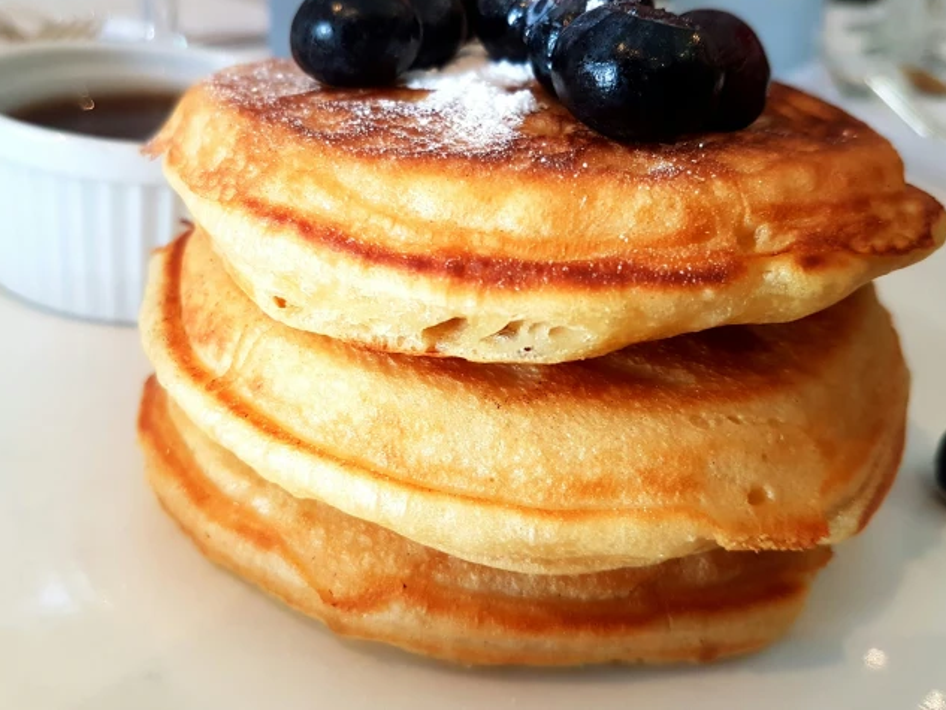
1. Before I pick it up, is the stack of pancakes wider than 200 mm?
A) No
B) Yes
A)
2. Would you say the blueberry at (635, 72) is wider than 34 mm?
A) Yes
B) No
B)
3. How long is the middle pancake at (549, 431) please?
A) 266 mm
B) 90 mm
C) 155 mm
B)
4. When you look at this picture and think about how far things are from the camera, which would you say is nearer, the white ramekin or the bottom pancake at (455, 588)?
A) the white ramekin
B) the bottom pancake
B)
